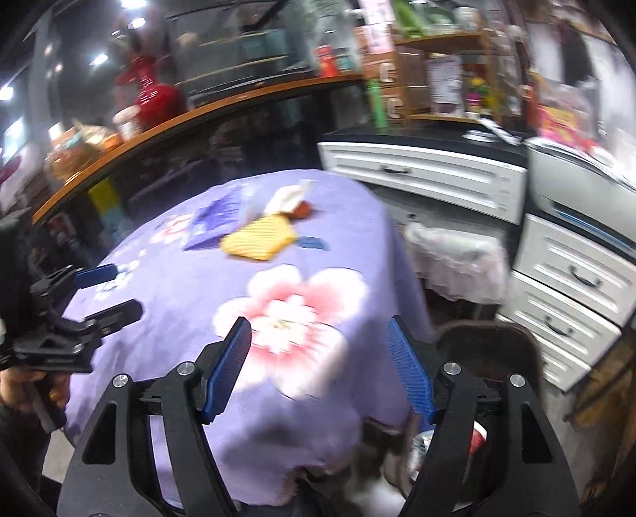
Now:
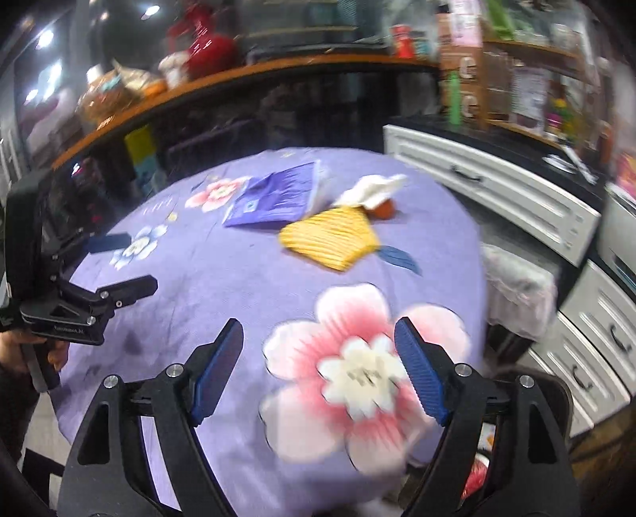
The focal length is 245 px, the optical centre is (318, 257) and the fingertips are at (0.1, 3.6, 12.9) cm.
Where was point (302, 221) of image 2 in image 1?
[237, 231]
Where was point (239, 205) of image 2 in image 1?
[193, 231]
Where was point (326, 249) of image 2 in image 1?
[255, 246]
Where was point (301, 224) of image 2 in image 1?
[237, 233]
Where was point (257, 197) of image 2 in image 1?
[205, 222]
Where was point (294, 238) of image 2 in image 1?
[232, 244]
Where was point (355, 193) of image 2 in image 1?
[275, 202]
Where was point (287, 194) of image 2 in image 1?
[225, 214]
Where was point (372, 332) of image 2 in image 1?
[288, 295]
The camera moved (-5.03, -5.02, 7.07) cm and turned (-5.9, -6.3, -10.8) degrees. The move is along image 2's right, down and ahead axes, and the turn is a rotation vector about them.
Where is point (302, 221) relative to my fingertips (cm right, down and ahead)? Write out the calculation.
In image 1: (237, 231)
Lens distortion: too large to triangulate
Depth by eye ≈ 27.9 cm
Right of the camera = (x − centre x) × depth ÷ focal length = (302 − 318) × 27.9 ÷ 245 = -1.8 cm
Down from the camera = (y − centre y) × depth ÷ focal length = (221 − 257) × 27.9 ÷ 245 = -4.1 cm
From the fingertips = (right, down, depth) − fingertips = (-1.8, -4.1, 27.9) − (0.1, 3.6, 12.9) = (-1.9, -7.7, 15.0) cm
Between the fingers? no
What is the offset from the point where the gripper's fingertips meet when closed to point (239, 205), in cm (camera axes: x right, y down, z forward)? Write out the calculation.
In image 1: (193, 231)
Lens distortion: too large to triangulate
Depth by eye ≈ 34.3 cm
Right of the camera ≈ -11.6 cm
Down from the camera ≈ -7.7 cm
From the fingertips = (right, down, depth) − fingertips = (-11.6, -7.7, 34.3) − (0.1, 3.6, 12.9) = (-11.7, -11.3, 21.4) cm
Between the fingers? no
